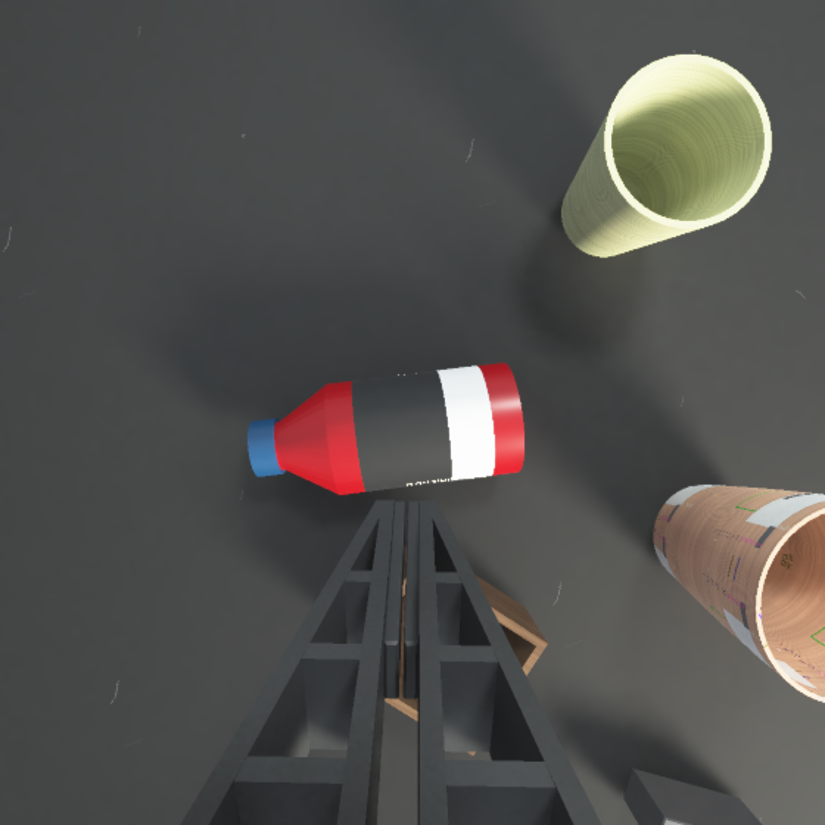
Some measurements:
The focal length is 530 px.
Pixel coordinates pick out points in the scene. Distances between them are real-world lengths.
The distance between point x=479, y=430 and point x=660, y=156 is 17.9 cm.
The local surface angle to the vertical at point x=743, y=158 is 7 degrees.
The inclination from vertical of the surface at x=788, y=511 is 4 degrees.
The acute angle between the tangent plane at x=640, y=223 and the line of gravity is 6 degrees.
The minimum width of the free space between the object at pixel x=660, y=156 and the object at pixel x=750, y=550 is 12.6 cm.
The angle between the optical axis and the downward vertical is 3 degrees.
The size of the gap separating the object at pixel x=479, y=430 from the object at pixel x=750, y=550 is 9.5 cm.
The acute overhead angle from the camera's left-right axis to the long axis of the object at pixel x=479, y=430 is 7 degrees.
